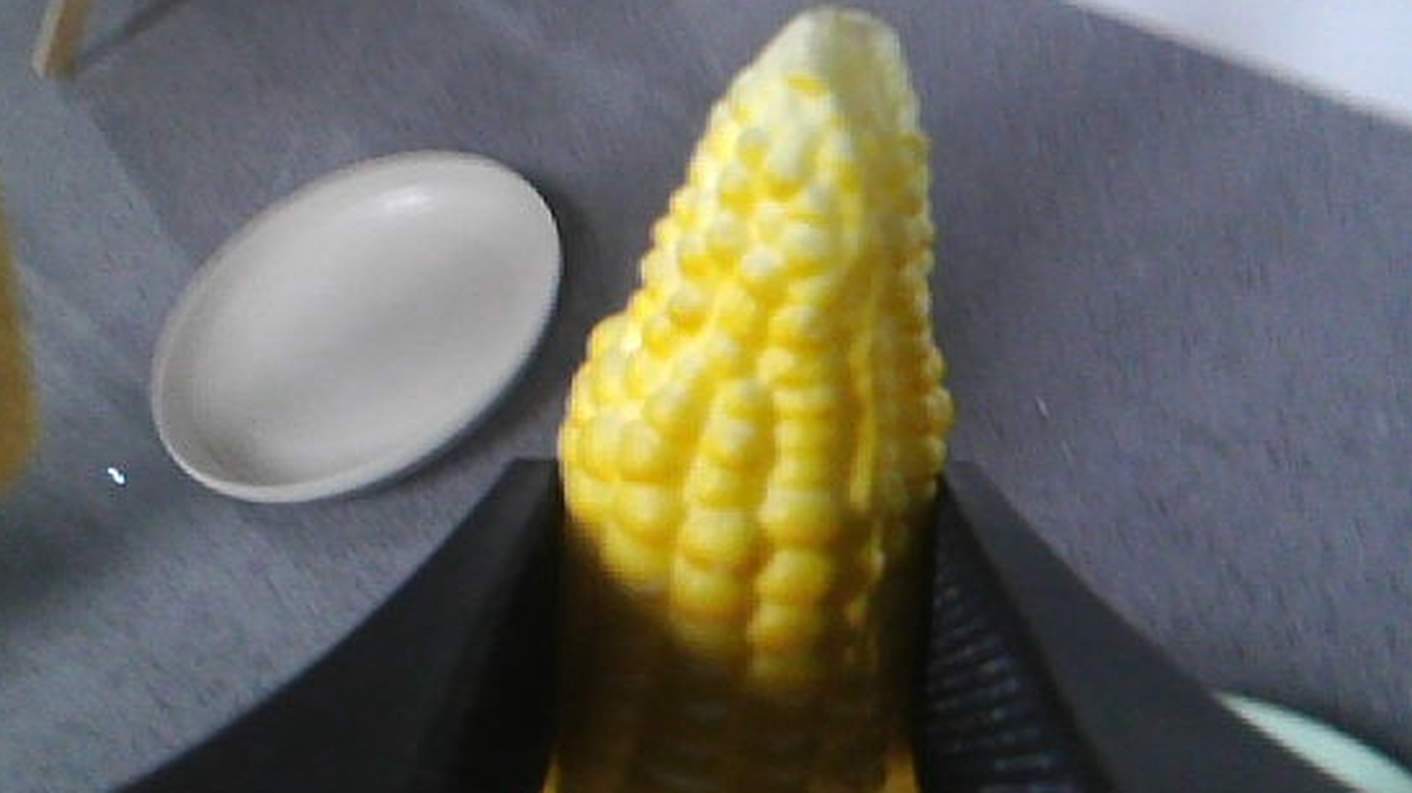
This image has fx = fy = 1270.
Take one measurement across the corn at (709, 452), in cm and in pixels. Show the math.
True size ≈ 3.3 cm
Opposite edges: (559, 446), (940, 463)
Apparent size = √((940 - 559)² + (463 - 446)²) = 381 px
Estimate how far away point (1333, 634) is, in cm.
41.3
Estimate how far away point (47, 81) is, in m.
0.873
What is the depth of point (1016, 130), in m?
0.592
